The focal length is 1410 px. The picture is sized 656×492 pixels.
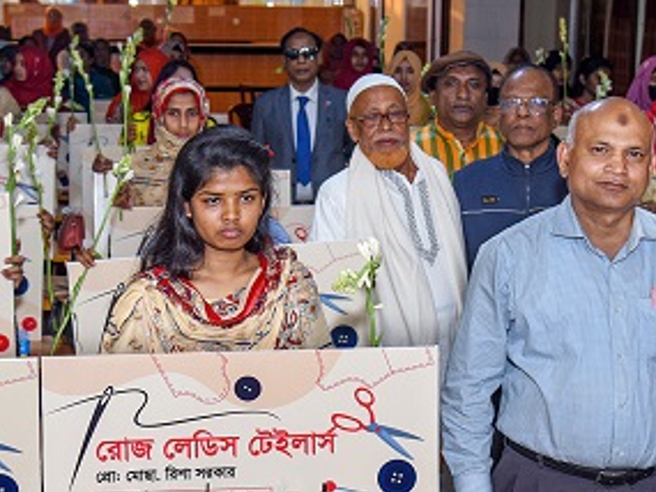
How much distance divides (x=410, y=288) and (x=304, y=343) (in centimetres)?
99

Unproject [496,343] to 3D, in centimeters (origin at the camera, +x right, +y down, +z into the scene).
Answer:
(35, 21, 303)

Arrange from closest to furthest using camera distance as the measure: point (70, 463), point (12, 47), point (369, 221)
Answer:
point (70, 463) < point (369, 221) < point (12, 47)

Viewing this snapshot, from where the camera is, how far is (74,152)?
7462 millimetres

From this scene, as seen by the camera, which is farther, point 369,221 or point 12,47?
point 12,47

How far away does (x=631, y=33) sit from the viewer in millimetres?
16100

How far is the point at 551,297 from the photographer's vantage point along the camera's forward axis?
115 inches

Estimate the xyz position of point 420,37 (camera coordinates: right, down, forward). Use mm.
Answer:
(1181, -2708, 18566)

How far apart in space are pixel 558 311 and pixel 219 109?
14.5 m

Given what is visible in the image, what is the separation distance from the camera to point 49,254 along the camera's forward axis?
534 cm

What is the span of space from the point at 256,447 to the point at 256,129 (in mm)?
4767

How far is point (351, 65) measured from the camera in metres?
11.2

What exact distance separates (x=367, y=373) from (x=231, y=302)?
0.50 m

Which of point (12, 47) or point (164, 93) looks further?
point (12, 47)

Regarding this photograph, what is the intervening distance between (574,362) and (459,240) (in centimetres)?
141

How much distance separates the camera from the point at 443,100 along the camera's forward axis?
557 cm

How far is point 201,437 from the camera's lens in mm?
2742

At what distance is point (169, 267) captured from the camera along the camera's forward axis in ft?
10.5

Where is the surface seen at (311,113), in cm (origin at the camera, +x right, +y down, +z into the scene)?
(-9, -69, 735)

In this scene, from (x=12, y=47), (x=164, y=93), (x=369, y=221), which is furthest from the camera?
(x=12, y=47)

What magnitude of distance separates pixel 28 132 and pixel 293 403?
300 centimetres

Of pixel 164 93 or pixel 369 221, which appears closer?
pixel 369 221

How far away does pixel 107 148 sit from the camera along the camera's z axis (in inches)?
292
